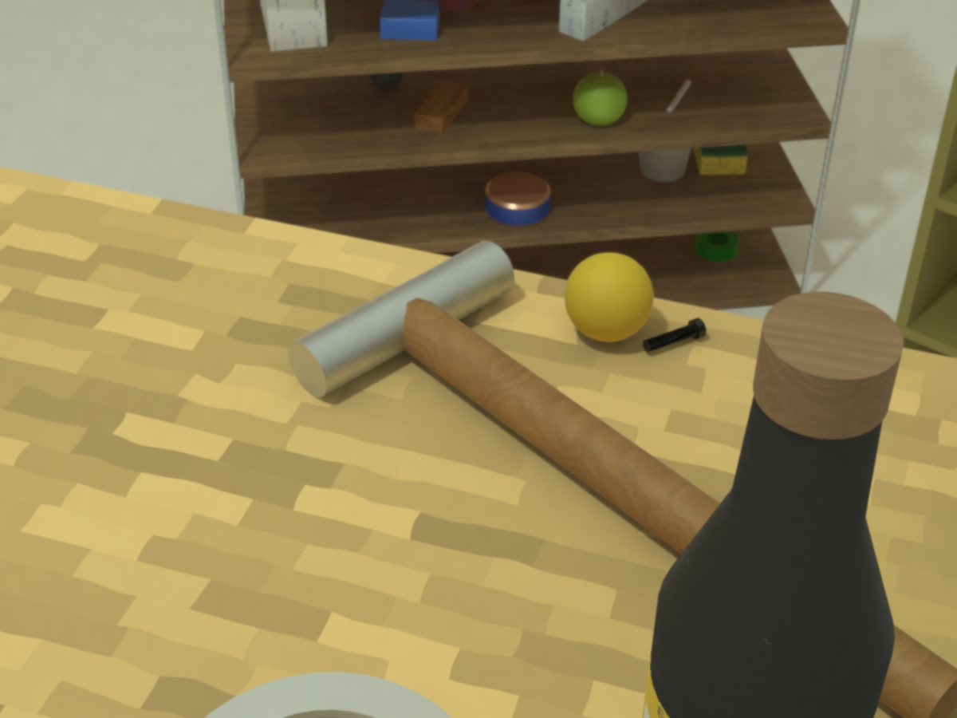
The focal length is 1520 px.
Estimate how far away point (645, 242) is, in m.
2.19
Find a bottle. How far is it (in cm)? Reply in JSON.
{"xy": [789, 536], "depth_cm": 34.7}
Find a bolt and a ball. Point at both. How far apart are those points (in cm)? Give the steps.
Bolt: pixel (676, 335), depth ≈ 68.2 cm
Ball: pixel (608, 297), depth ≈ 66.1 cm
Gap across the image ≈ 3.6 cm
Depth gap = 68.2 − 66.1 = 2.1 cm
Distance = √(gap across the image² + depth gap²) = √(3.6² + 2.1²) = 4.2 cm
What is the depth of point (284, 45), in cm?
178.8
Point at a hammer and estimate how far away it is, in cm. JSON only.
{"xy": [550, 423], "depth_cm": 61.4}
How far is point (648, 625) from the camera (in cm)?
56.3
